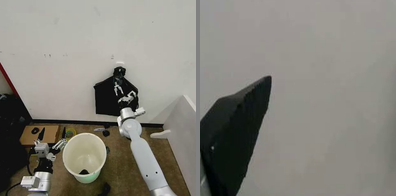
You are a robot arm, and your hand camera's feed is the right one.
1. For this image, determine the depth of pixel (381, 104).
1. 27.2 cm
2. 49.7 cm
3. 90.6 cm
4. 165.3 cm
2
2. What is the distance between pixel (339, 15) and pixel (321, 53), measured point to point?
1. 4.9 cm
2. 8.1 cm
2
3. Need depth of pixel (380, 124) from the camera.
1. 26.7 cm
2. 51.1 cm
2
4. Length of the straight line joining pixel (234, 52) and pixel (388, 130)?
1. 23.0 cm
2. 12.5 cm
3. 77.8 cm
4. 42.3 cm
4
